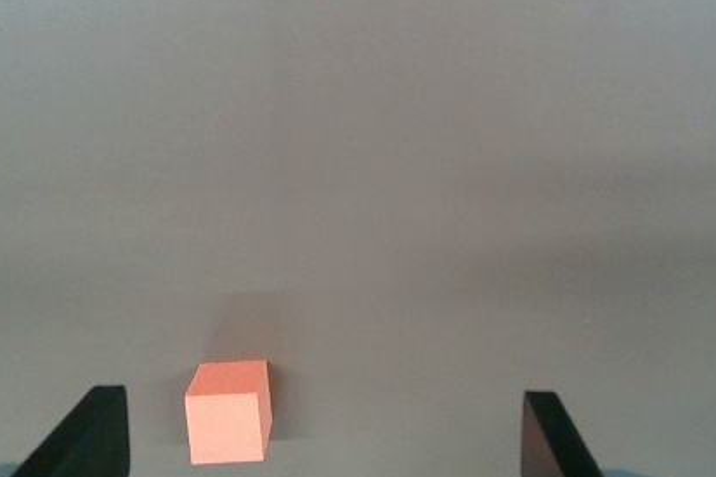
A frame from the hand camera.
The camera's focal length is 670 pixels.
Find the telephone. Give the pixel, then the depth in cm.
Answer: Not in this picture
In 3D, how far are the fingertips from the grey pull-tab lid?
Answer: No grey pull-tab lid in this image
